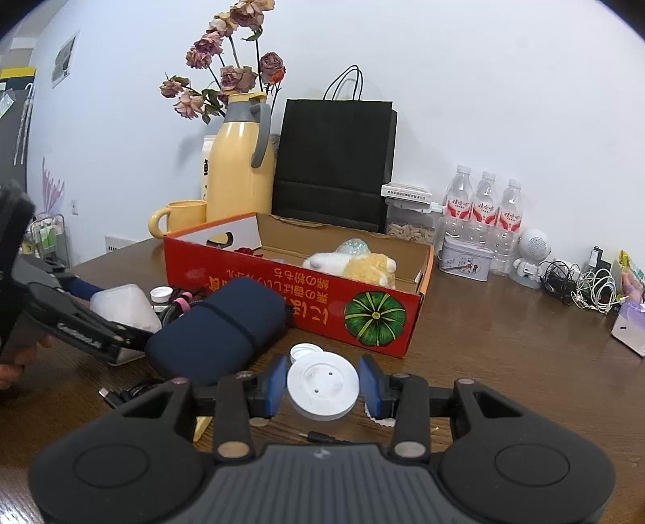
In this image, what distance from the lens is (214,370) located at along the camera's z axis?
0.211 metres

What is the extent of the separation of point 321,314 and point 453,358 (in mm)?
149

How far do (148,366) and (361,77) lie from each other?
74.2cm

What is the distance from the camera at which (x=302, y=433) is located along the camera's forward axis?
0.635 feet

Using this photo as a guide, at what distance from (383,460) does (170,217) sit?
643 mm

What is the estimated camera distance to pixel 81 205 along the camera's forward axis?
1.164 metres

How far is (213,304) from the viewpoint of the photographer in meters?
0.256

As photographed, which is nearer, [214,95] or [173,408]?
[173,408]

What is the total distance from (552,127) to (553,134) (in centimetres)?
1.6

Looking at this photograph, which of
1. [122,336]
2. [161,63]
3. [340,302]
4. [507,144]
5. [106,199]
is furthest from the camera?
[106,199]

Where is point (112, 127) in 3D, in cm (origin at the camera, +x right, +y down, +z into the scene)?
(-92.3, -71.6, 92.6)

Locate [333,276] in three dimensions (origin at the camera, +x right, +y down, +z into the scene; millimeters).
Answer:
(9, -13, 280)

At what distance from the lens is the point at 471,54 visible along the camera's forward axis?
48.5 cm

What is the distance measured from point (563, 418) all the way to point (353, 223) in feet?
1.739

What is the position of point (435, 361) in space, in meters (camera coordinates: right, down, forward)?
(0.115, 0.072, 0.287)

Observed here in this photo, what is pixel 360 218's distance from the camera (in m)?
0.618

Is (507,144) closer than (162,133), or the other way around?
(507,144)

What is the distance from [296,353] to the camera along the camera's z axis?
10.58 inches

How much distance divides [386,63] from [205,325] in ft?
2.363

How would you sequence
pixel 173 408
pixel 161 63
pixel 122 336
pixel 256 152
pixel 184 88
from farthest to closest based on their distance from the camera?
pixel 161 63, pixel 184 88, pixel 256 152, pixel 122 336, pixel 173 408

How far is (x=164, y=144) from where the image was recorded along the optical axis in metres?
0.862

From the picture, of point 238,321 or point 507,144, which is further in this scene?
point 507,144

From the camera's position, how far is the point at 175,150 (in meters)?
0.853
